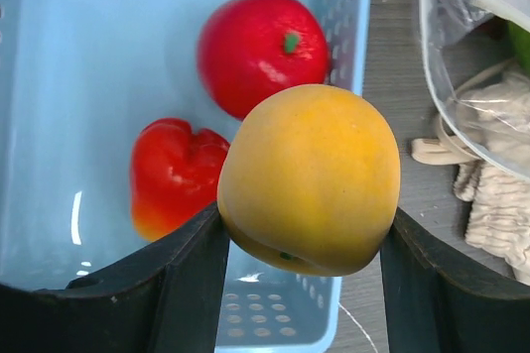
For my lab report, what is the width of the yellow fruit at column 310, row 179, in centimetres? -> I'd estimate 5.4 cm.
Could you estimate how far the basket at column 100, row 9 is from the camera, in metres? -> That's 0.253 m.
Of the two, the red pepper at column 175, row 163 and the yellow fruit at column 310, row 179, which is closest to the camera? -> The yellow fruit is closer to the camera.
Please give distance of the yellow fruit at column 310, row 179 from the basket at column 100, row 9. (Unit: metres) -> Best guess: 0.226 m.
